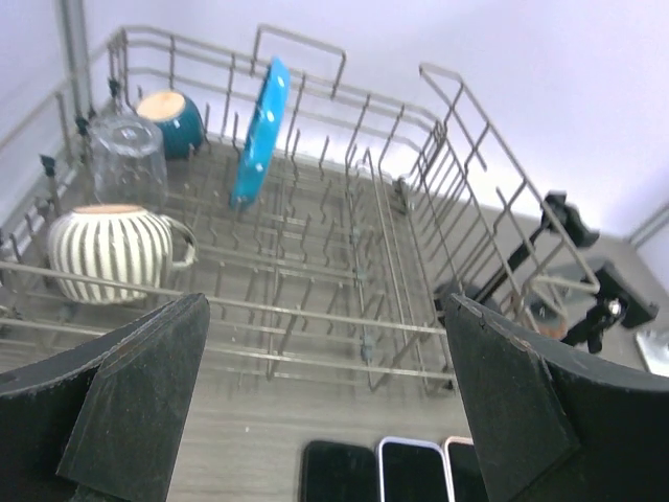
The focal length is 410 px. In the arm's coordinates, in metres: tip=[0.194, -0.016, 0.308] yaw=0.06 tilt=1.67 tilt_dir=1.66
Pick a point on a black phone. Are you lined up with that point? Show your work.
Black phone: pixel (338, 470)
Going straight down, the gripper lands: below the image
Gap right in the image ~ 0.098 m
Gap up in the image ~ 0.041 m
Image right, in the arm's axes = (cos(yaw), sin(yaw)) = (cos(0.06), sin(0.06)) = (0.998, 0.060)
Image up, in the arm's axes = (-sin(yaw), cos(yaw)) = (-0.060, 0.998)
Move = gap right * image right + gap up * image up = 0.098 * (0.998, 0.060) + 0.041 * (-0.060, 0.998) = (0.095, 0.047) m
Target = tip + move = (0.194, -0.016) + (0.095, 0.047) = (0.289, 0.031) m
Length of the move = sqrt(0.095**2 + 0.047**2) = 0.106 m
Lined up (within 0.02 m)? 0.106 >= 0.02, so no
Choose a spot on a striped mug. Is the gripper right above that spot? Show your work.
Striped mug: pixel (119, 243)
Going straight down, the gripper lands: below the image
Gap right in the image ~ -0.132 m
Gap up in the image ~ 0.155 m
Image right, in the arm's axes = (cos(yaw), sin(yaw)) = (cos(0.06), sin(0.06)) = (0.998, 0.060)
Image up, in the arm's axes = (-sin(yaw), cos(yaw)) = (-0.060, 0.998)
Move = gap right * image right + gap up * image up = -0.132 * (0.998, 0.060) + 0.155 * (-0.060, 0.998) = (-0.141, 0.147) m
Target = tip + move = (0.194, -0.016) + (-0.141, 0.147) = (0.053, 0.131) m
Length of the move = sqrt((-0.141)**2 + 0.147**2) = 0.204 m
Lined up (within 0.02 m)? 0.204 >= 0.02, so no
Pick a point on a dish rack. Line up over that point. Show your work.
Dish rack: pixel (319, 277)
Going straight down, the gripper lands: below the image
Gap right in the image ~ 0.073 m
Gap up in the image ~ 0.279 m
Image right, in the arm's axes = (cos(yaw), sin(yaw)) = (cos(0.06), sin(0.06)) = (0.998, 0.060)
Image up, in the arm's axes = (-sin(yaw), cos(yaw)) = (-0.060, 0.998)
Move = gap right * image right + gap up * image up = 0.073 * (0.998, 0.060) + 0.279 * (-0.060, 0.998) = (0.056, 0.283) m
Target = tip + move = (0.194, -0.016) + (0.056, 0.283) = (0.250, 0.267) m
Length of the move = sqrt(0.056**2 + 0.283**2) = 0.288 m
Lined up before the move (within 0.02 m)? 0.288 >= 0.02, so no
